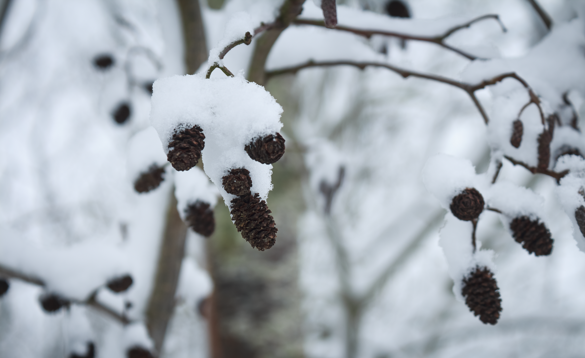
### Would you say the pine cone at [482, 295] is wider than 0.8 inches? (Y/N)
N.

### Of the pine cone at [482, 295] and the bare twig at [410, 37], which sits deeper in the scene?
The bare twig is deeper.

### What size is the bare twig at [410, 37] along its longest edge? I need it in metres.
around 0.072 metres

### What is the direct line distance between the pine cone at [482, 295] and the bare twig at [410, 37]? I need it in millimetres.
Around 84 millimetres.

